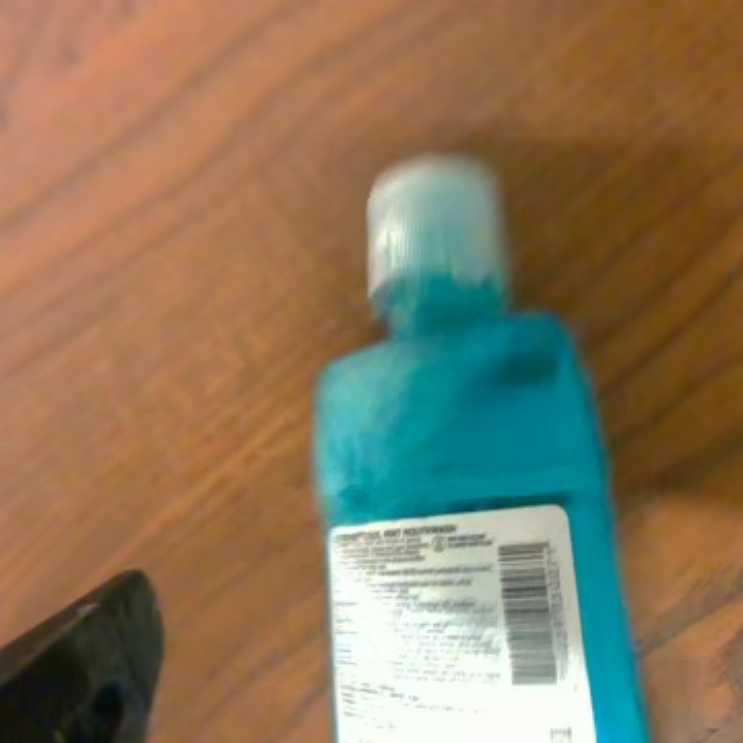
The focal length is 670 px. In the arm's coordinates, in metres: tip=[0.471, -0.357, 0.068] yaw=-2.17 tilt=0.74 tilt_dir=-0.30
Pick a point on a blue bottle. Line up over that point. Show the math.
Blue bottle: at (479, 626)
Where the gripper would land: (508, 598)
Error right in the image ≈ -0.006 m
Error up in the image ≈ -0.005 m
Image right, in the arm's axes = (cos(yaw), sin(yaw)) = (cos(-2.17), sin(-2.17)) = (-0.564, -0.826)
Image up, in the arm's axes = (-sin(yaw), cos(yaw)) = (0.826, -0.564)
Move = error right · image right + error up · image up = -0.006 · (-0.564, -0.826) + (-0.005) · (0.826, -0.564) = (-0.001, 0.008) m
Target = tip + move = (0.471, -0.357) + (-0.001, 0.008) = (0.470, -0.349) m
Length of the move = √((-0.001)² + 0.008²) = 0.008 m
Lined up already (within 0.02 m)? 0.008 < 0.02, so yes
